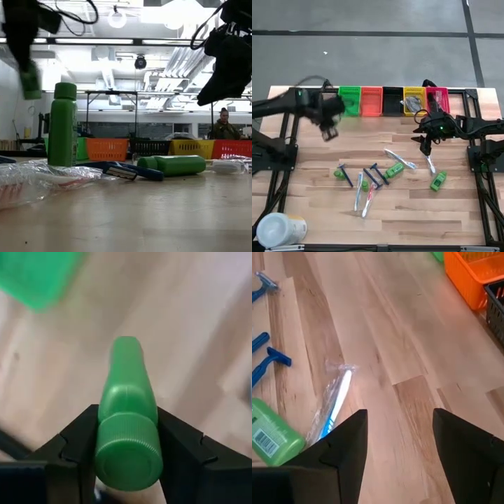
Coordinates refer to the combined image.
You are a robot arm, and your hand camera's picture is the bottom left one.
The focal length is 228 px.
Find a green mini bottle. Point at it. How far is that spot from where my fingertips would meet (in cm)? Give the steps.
Where the fingertips would meet: pixel (124, 420), depth ≈ 11.0 cm
Green mini bottle: pixel (127, 403), depth ≈ 8.5 cm
Forward = object depth - fingertip depth = 8.5 - 11.0 = -2.5 cm
Right of the fingertips ≈ -0.1 cm
Down from the fingertips ≈ -1.0 cm
Distance = sqrt(forward^2 + right^2 + down^2) = sqrt((-2.5)^2 + (-0.1)^2 + (-1.0)^2) = 2.7 cm
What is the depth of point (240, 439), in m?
0.282
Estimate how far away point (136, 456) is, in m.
0.071
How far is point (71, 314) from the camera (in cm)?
29.7
